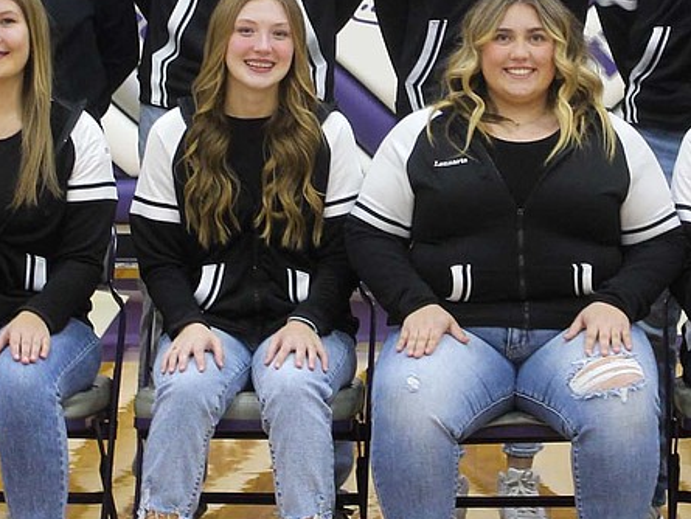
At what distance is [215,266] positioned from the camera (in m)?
3.53

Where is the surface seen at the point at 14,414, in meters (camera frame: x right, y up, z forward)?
(-0.55, -0.25, 3.34)

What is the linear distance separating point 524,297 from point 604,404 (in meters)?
0.26

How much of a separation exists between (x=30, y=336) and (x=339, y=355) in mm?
525

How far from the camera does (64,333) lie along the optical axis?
137 inches

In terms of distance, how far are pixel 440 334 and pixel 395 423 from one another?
179 mm

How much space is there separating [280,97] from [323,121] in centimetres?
9

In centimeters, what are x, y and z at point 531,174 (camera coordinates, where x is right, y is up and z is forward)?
(32, 14, 342)

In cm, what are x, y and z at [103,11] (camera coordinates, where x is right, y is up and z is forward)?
(-46, 47, 384)

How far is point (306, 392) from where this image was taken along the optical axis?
3326mm

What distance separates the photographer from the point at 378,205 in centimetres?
347

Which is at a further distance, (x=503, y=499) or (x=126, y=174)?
(x=126, y=174)

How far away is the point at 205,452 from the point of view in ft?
11.1

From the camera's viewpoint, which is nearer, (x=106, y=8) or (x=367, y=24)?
(x=106, y=8)

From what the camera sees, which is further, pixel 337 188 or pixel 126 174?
pixel 126 174

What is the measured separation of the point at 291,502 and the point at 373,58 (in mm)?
3340

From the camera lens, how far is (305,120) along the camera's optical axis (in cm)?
351

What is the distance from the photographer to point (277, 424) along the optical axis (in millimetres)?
3337

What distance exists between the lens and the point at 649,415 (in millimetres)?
3305

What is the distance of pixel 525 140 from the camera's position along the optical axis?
3.44 m

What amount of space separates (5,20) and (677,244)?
123 centimetres
